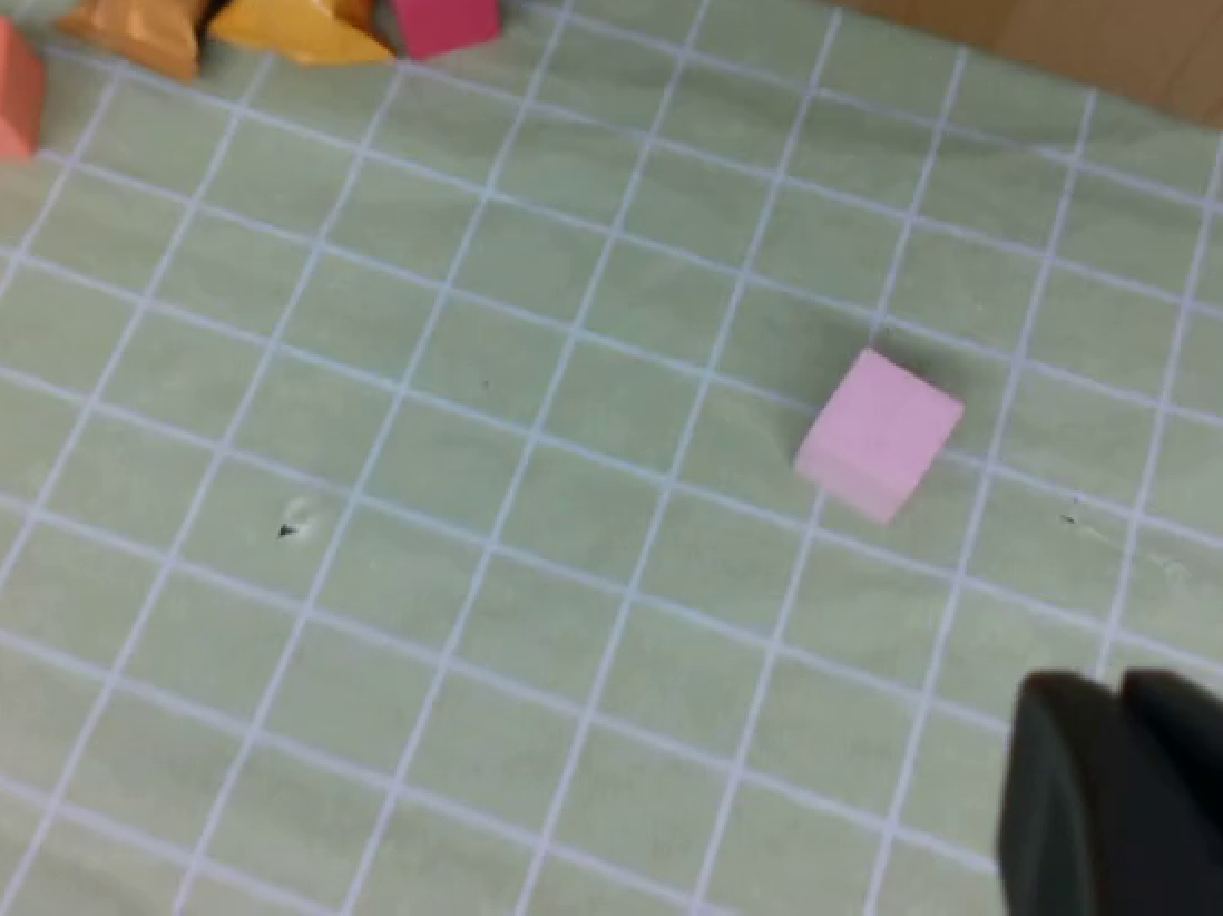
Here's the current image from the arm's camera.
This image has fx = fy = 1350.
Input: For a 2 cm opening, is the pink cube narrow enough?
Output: no
